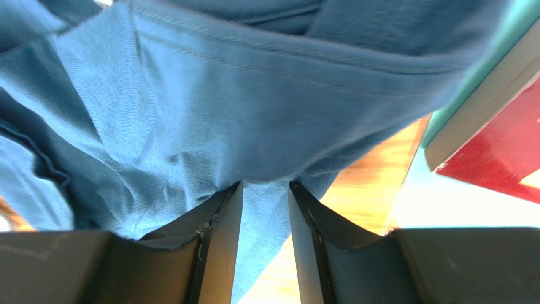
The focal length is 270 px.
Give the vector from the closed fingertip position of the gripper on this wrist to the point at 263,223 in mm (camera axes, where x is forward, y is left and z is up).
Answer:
(16, 1, -26)

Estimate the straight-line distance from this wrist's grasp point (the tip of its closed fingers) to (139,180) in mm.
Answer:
78

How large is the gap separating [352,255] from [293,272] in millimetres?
207

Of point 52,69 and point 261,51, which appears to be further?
point 52,69

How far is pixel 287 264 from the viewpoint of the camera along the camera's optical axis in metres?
0.225

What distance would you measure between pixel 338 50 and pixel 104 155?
141 millimetres

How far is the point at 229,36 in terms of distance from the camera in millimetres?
97

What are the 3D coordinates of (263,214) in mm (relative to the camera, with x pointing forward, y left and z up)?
(161, 2, -37)

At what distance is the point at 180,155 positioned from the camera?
14.0cm

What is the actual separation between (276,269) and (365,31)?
8.14 inches

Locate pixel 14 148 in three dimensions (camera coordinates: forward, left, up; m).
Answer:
(0.175, 0.163, 0.002)

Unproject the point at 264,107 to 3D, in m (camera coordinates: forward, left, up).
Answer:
(0.114, 0.001, 0.018)

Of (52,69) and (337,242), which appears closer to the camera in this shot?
(337,242)

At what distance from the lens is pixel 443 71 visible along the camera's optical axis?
0.088 m

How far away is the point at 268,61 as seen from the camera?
0.331ft

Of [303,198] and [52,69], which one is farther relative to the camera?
[52,69]

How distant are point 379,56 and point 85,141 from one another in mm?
155

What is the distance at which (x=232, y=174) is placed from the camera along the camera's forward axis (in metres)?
0.138

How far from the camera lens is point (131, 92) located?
0.125m

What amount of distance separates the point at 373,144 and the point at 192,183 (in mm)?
93

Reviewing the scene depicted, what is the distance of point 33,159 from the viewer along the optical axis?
174mm

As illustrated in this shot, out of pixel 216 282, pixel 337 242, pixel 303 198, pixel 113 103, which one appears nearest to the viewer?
pixel 337 242

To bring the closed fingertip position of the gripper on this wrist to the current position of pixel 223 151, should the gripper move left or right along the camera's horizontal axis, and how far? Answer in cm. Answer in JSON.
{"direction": "left", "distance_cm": 2.0}

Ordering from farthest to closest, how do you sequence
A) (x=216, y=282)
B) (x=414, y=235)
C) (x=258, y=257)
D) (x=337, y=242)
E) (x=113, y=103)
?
(x=258, y=257) > (x=113, y=103) > (x=216, y=282) > (x=337, y=242) > (x=414, y=235)

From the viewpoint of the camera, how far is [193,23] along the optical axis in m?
0.097

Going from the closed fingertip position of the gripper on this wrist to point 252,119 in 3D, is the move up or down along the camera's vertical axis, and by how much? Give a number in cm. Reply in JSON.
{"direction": "up", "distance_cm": 3.1}

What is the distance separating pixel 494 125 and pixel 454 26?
0.032m
